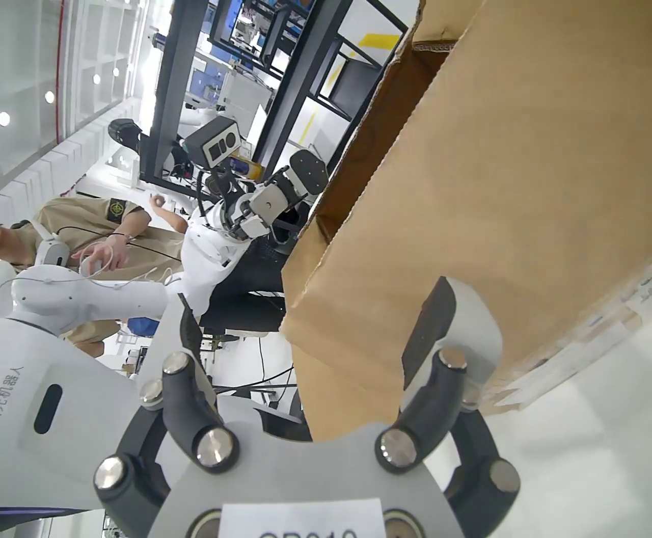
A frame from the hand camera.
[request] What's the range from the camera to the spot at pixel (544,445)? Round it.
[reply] 0.21 metres.
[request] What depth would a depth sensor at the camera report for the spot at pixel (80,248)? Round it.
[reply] 0.76 metres.
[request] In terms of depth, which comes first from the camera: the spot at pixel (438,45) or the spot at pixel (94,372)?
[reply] The spot at pixel (438,45).
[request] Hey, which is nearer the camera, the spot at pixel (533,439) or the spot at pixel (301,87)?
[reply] The spot at pixel (533,439).
